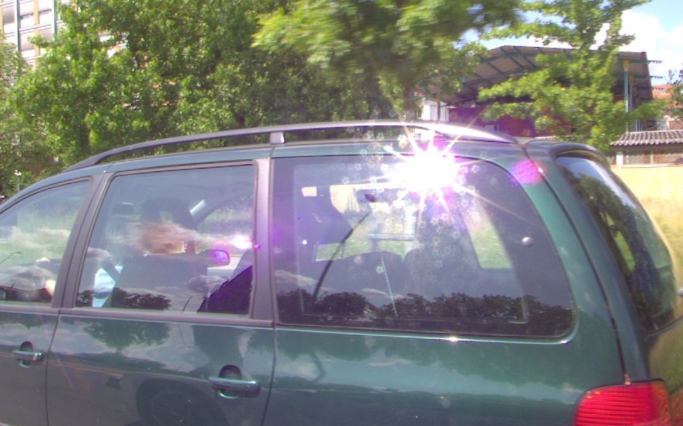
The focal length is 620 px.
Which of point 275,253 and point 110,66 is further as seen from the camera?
point 110,66

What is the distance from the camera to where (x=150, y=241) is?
2754mm

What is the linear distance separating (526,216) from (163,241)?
1.72 meters

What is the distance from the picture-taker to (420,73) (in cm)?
507

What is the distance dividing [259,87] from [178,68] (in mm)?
4706

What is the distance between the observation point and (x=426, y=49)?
4.72 m

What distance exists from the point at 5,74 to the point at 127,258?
3053 cm

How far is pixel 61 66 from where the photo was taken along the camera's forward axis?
49.3 ft

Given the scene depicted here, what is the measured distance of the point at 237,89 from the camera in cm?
1792

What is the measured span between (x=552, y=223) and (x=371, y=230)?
667 millimetres

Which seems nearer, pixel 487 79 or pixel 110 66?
pixel 110 66

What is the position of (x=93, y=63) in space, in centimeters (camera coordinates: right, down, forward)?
(-671, -388, 1656)

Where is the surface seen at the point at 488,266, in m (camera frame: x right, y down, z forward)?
(0.73, 0.26, 3.09)

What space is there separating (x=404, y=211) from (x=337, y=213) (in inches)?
10.7

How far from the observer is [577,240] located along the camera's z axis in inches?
60.1

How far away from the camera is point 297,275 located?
10.6ft

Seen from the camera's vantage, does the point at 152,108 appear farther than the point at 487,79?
No

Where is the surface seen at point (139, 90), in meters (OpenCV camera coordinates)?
(-5.24, -3.05, 15.93)

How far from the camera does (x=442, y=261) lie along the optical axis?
2.58 meters

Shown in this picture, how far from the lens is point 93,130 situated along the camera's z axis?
52.2 feet

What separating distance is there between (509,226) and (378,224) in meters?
0.59

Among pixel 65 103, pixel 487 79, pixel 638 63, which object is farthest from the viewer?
pixel 487 79

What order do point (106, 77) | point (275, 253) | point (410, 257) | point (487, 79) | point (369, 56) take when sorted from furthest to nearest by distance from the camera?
point (487, 79)
point (106, 77)
point (369, 56)
point (275, 253)
point (410, 257)
